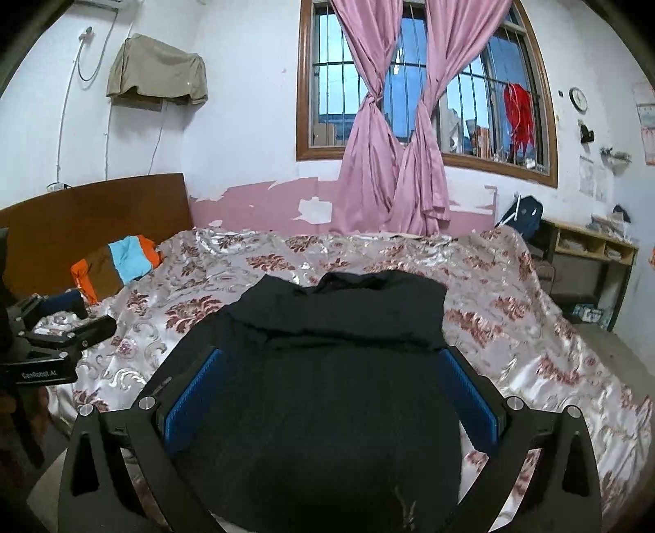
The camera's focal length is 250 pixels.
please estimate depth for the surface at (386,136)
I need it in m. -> 1.257 m
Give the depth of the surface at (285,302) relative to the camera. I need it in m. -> 0.540 m
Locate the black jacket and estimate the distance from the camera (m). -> (327,389), 0.334 m
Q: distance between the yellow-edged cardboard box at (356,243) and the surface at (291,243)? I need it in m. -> not in frame
